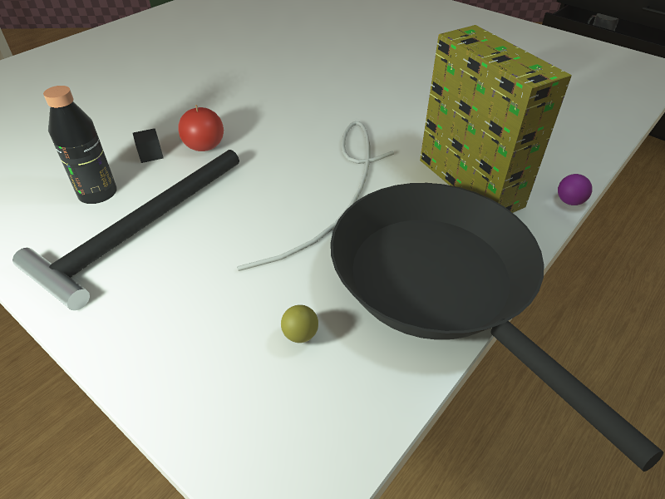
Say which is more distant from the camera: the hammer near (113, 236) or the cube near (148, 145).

the cube

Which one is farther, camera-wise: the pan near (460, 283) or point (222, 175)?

point (222, 175)

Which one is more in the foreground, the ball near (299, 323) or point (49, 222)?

the ball near (299, 323)

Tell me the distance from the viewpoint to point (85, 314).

0.578 metres

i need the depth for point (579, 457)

1.274 metres

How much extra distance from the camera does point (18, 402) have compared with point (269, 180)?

0.621 metres

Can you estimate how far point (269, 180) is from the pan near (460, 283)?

0.314 metres

